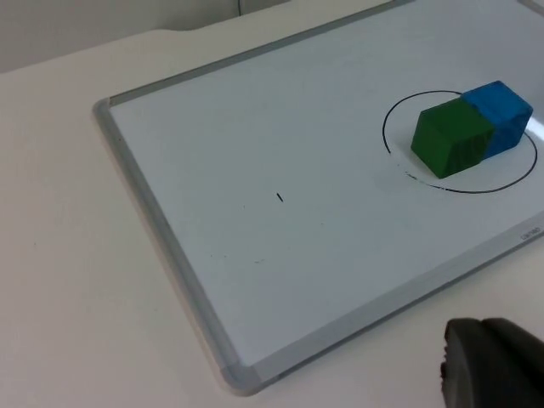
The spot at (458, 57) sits 25.5 inches from the camera.
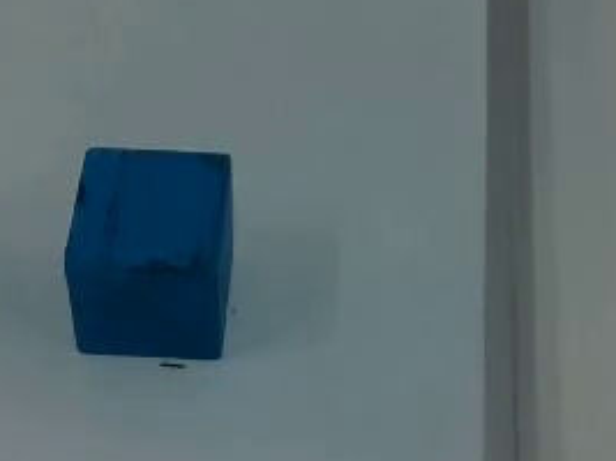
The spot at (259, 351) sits 18.8 inches from the camera.
